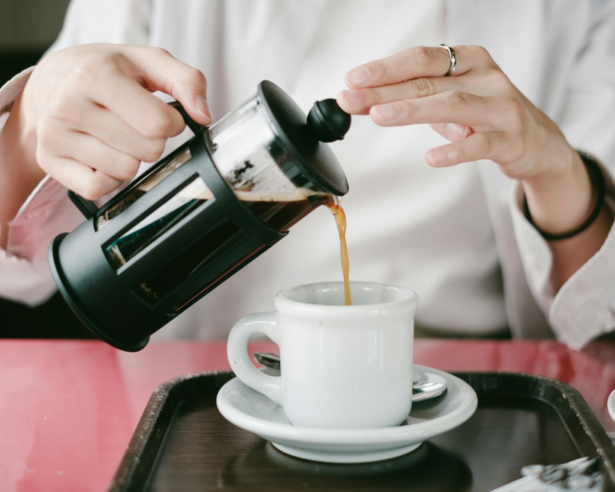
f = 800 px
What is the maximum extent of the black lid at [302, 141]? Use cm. It measures roughly 7.3 centimetres.
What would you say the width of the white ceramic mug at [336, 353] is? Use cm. It's about 9.9 centimetres across.
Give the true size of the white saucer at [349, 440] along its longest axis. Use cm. I'd put the white saucer at [349, 440] at 12.9 centimetres.
